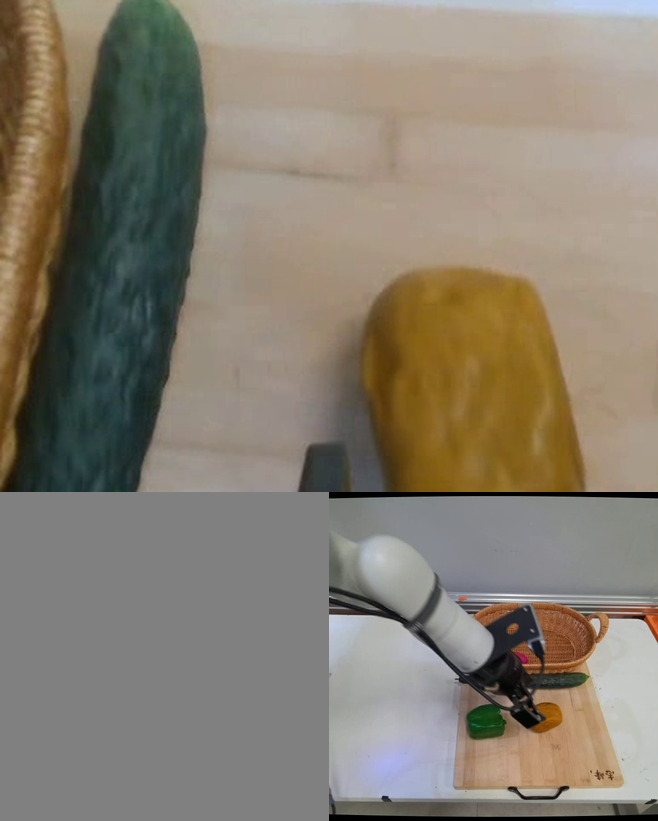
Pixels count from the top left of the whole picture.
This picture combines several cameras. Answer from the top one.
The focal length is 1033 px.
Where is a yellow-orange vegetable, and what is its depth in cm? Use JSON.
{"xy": [470, 422], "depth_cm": 27.5}
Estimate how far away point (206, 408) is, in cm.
32.4
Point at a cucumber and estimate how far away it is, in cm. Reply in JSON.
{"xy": [105, 376], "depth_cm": 29.0}
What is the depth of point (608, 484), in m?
0.31
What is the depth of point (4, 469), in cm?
27.9
